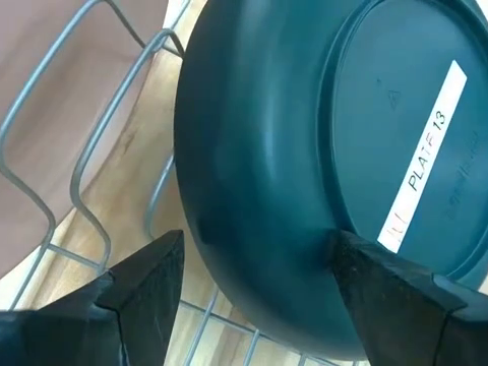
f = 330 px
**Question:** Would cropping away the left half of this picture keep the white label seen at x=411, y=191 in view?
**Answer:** yes

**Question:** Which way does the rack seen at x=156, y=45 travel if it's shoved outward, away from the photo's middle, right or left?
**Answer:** left

